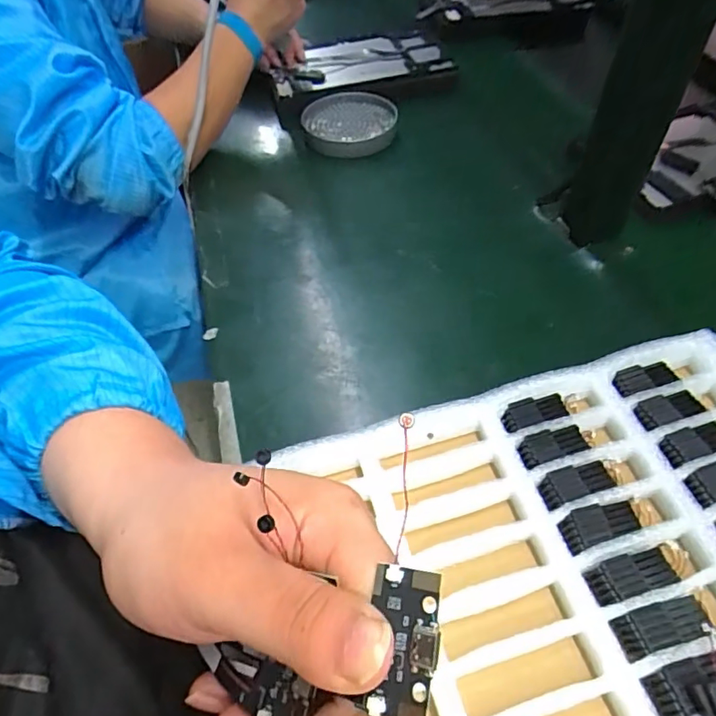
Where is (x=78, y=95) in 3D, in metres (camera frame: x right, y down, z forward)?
(-0.262, -0.245, 0.482)

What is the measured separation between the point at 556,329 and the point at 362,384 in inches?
6.95

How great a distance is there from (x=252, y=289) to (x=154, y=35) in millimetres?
646

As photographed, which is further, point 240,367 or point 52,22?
point 52,22

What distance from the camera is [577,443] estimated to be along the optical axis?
1.013 feet

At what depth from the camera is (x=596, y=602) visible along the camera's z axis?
0.254 meters

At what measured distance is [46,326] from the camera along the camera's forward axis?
0.870 ft

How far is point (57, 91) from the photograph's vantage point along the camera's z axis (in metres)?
0.471

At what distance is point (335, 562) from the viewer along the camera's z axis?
151 millimetres

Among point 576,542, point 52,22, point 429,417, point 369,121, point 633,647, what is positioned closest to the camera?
point 633,647

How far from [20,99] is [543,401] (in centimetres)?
51.9

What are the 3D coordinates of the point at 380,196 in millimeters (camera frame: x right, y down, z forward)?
(25, -181, 574)

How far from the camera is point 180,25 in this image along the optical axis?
817 mm

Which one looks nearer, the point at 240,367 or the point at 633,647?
the point at 633,647

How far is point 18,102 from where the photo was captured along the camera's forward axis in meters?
0.469

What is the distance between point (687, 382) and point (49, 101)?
0.575 meters

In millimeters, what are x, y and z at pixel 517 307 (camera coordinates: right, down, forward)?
(141, -45, 456)

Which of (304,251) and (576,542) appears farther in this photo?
(304,251)

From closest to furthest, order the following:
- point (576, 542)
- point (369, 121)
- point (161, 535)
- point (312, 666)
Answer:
point (312, 666) < point (161, 535) < point (576, 542) < point (369, 121)

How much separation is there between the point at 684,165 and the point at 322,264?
1.438ft

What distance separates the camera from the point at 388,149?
62.4 cm

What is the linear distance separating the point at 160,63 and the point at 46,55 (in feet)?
1.680

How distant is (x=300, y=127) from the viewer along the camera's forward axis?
0.663 metres
